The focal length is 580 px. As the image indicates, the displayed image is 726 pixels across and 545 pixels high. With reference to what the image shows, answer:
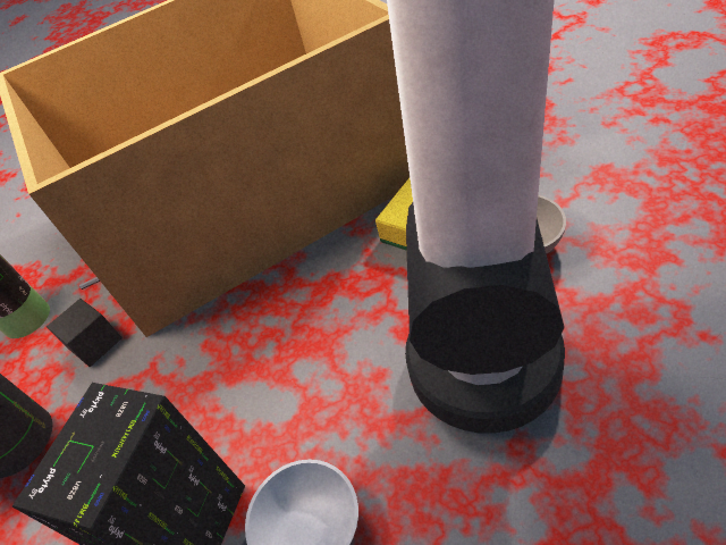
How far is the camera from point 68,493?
1.200 ft

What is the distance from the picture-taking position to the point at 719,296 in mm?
554

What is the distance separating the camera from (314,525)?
48.2 cm

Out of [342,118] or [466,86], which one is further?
[342,118]

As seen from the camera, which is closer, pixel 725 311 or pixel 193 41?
pixel 725 311

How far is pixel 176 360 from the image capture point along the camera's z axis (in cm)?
63.5

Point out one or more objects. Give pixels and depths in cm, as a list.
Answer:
- cube [84,332]: 63.0 cm
- box [132,476]: 37.7 cm

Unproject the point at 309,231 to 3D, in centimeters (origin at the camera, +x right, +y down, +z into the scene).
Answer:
(-6.6, -5.0, 70.2)

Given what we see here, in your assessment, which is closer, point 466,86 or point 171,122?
point 466,86

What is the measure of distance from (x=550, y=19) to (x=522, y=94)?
0.04 m

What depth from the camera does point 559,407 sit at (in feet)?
1.68

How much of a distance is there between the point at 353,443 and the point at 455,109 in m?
0.34

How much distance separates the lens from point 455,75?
0.29m

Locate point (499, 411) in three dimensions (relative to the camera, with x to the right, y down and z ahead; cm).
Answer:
(11.5, 11.7, 48.4)

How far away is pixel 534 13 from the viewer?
0.27 metres

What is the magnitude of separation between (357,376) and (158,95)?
50.4cm

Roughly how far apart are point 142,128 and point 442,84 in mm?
644

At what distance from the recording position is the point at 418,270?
0.43 metres
